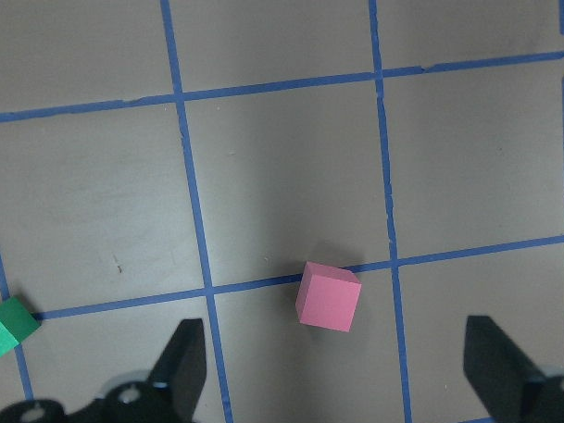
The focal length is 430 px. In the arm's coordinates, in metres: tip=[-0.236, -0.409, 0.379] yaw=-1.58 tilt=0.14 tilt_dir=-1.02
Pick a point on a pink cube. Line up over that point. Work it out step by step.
Pink cube: pixel (329, 289)
Going straight down, the gripper lands at: (281, 213)
Gap right in the picture ~ 0.049 m
Gap up in the picture ~ -0.081 m
Picture right, in the arm's axes = (cos(yaw), sin(yaw)) = (cos(-1.58), sin(-1.58)) = (-0.009, -1.000)
Picture up, in the arm's axes = (-sin(yaw), cos(yaw)) = (1.000, -0.009)
Move = gap right * picture right + gap up * picture up = 0.049 * (-0.009, -1.000) + (-0.081) * (1.000, -0.009) = (-0.081, -0.048) m
Goal = tip + move = (-0.236, -0.409) + (-0.081, -0.048) = (-0.317, -0.457) m
Distance to move = sqrt((-0.081)**2 + (-0.048)**2) = 0.094 m
Lined up before moving (within 0.02 m)? 0.094 >= 0.02, so no
